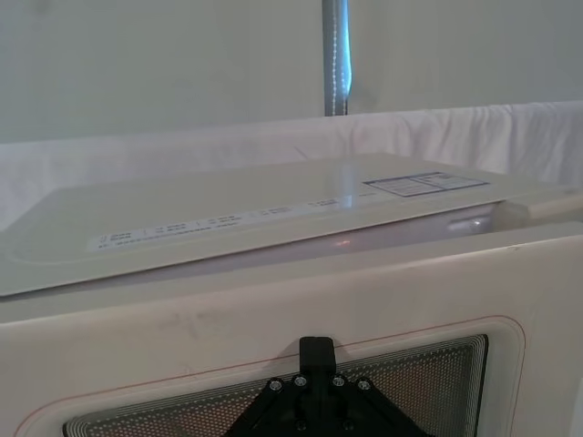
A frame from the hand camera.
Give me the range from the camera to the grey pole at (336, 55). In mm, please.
777 millimeters.

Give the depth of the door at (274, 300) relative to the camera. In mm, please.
169 millimeters.

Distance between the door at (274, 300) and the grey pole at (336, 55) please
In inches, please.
28.8 inches.

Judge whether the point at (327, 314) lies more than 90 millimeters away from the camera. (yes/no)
Yes.

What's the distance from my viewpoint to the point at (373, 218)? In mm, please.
238 millimeters.

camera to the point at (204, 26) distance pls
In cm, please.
69.0 centimeters.

